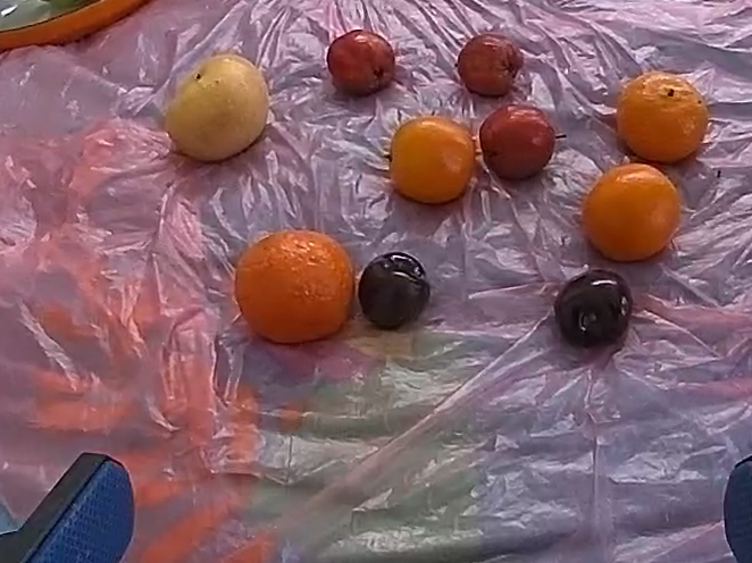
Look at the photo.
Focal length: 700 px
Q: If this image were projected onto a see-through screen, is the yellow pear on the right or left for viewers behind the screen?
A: right
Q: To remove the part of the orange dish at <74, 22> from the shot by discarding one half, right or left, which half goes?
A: left
